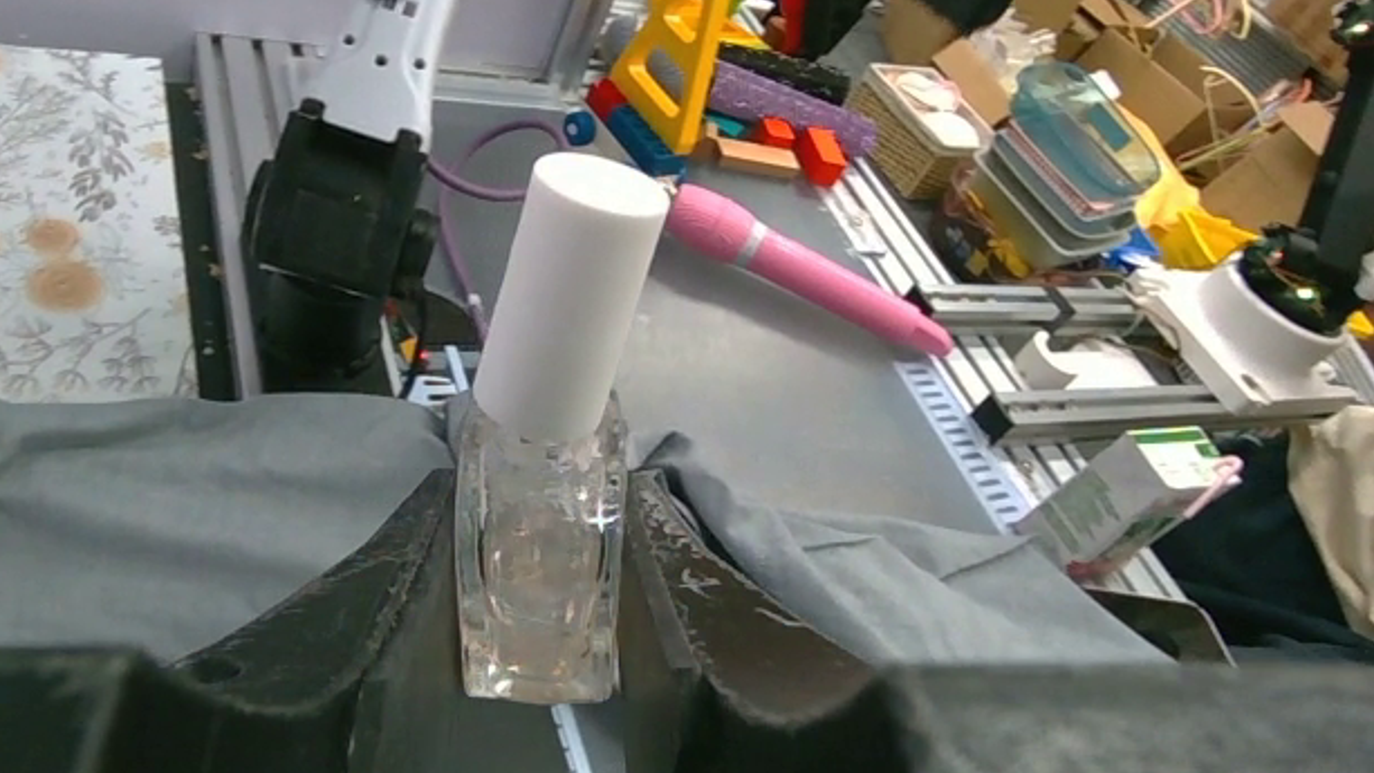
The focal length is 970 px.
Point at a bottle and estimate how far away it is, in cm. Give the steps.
Location: (545, 440)
Endpoints: (522, 699), (582, 156)
Apparent size = √((582 - 522)² + (699 - 156)²) = 546 px
Physical size ≈ 6.8 cm
Distance from the camera = focal length · physical size / apparent size = 970 · 6.8 / 546 = 12.1 cm
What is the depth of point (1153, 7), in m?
3.55
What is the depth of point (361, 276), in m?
0.45
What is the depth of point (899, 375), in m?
0.71
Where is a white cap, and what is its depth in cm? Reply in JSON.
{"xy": [592, 205], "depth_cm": 9.9}
